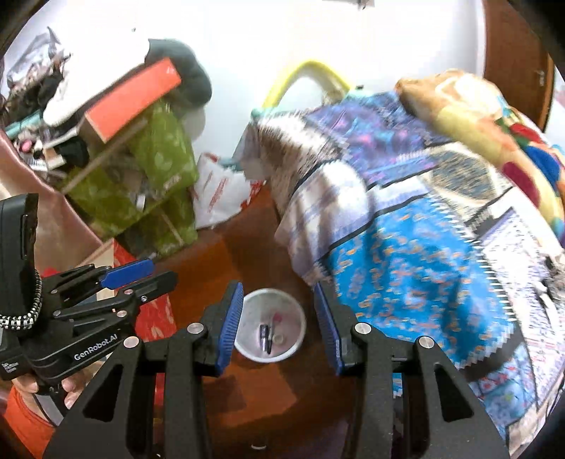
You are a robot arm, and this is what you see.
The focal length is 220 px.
**Check whether the distance from the camera to the blue patterned cover at 406,247 is below 500 millimeters. Answer yes or no.**
Yes.

**Check whether the distance from the camera to the small white bin at 272,328 is below 300 millimeters. Answer yes or no.**
No.

**Check whether the distance from the camera to the white plastic bag at 219,191 is below 2000 millimeters. Answer yes or no.**
Yes.

**Check whether the distance from the camera to point 273,50 is below 370 millimeters. Answer yes or no.**
No.

**Check whether the distance from the camera to the orange box at 134,95 is below 700 millimeters. Answer yes or no.**
Yes.

**Check whether the distance from the camera to point 402,163 is below 200 millimeters. Answer yes or no.**
No.

